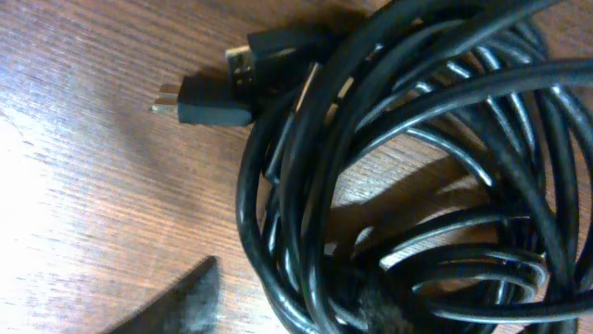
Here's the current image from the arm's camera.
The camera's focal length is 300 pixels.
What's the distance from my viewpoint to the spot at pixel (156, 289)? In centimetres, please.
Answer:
12.2
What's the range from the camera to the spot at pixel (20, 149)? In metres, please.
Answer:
0.094
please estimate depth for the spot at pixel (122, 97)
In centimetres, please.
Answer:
9.1
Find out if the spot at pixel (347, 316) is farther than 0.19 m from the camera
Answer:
no
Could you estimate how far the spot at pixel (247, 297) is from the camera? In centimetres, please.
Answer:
12.8
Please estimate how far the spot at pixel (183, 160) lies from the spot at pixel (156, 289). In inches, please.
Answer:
2.3
